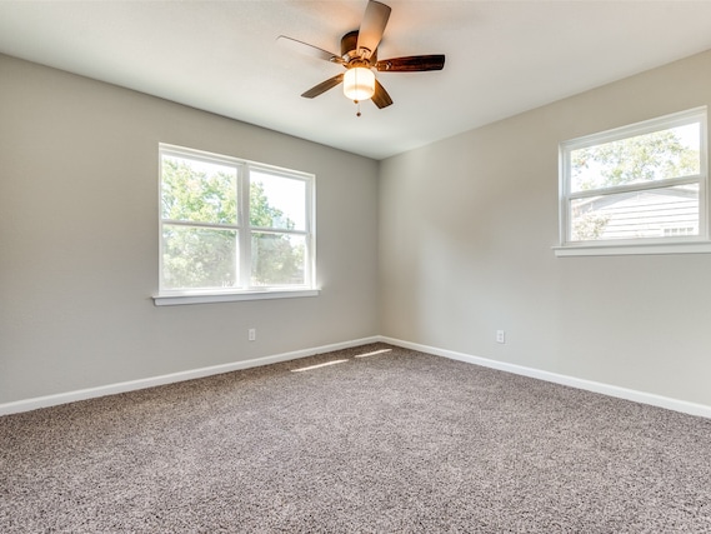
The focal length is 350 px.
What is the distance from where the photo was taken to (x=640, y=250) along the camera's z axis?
275 cm

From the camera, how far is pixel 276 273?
4.02 metres

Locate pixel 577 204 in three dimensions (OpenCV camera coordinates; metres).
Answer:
(1.99, -0.56, 3.19)

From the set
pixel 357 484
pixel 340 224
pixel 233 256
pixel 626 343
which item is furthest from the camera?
pixel 340 224

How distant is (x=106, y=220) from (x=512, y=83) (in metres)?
3.49

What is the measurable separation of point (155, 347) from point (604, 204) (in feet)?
13.4

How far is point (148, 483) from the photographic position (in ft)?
5.64

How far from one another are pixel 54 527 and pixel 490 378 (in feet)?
10.4

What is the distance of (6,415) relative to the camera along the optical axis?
2451 mm

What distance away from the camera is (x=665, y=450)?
205cm

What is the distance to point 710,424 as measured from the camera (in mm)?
2378

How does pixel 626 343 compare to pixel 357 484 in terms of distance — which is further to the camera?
pixel 626 343

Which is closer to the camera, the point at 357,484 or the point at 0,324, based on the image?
the point at 357,484

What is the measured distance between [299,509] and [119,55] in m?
3.08

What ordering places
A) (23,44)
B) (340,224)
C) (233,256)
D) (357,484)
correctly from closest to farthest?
(357,484) → (23,44) → (233,256) → (340,224)

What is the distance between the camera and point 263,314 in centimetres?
381

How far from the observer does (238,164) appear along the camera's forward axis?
3.70 m

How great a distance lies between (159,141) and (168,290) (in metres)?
1.33

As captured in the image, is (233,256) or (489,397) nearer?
(489,397)

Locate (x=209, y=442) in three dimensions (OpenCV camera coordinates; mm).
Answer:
(-887, 1060, 2134)

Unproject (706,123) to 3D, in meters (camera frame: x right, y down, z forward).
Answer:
(2.47, -1.01, 2.52)

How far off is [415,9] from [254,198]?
7.91 feet

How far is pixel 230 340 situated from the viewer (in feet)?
11.7
